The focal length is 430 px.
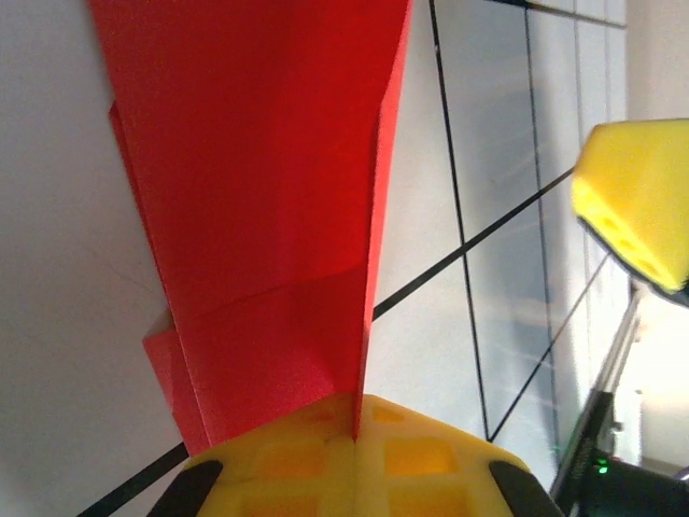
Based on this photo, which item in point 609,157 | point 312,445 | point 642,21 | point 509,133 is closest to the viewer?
point 312,445

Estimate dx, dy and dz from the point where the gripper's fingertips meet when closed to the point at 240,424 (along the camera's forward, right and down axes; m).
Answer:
(0.003, -0.025, 0.003)

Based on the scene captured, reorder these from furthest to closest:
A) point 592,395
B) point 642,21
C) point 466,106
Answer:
point 642,21 > point 592,395 > point 466,106

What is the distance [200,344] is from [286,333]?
0.068 ft

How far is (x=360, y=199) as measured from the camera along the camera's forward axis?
0.105 meters

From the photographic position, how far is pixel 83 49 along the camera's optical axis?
0.071m

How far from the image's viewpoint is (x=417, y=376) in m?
0.155

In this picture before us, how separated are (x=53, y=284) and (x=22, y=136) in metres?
0.024

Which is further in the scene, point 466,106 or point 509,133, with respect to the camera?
point 509,133

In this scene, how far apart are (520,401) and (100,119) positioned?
24.0 cm

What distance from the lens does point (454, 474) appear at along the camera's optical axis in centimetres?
6.2

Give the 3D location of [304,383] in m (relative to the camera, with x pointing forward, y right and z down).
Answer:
(0.105, -0.009, 0.030)

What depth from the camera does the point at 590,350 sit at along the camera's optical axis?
0.364m

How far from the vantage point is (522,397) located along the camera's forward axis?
240 mm

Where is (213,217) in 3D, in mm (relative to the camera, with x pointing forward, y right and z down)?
(90, -27, -9)

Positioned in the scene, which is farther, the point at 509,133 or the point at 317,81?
the point at 509,133

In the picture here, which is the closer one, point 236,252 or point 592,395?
point 236,252

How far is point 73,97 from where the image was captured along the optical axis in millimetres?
71

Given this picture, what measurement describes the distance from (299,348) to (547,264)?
0.211 meters

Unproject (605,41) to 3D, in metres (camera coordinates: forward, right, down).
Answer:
(0.356, 0.222, -0.185)

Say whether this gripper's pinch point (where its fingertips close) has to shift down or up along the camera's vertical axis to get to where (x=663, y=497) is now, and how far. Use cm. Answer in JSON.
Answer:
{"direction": "down", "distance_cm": 12.7}

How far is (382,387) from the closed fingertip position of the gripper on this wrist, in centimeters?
4.8

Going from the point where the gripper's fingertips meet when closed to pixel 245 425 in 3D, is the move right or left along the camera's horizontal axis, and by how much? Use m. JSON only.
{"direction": "left", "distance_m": 0.024}

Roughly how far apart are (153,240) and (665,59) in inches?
22.71

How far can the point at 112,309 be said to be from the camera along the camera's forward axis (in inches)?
3.02

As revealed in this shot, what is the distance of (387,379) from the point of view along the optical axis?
141 mm

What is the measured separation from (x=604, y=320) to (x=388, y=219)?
358 mm
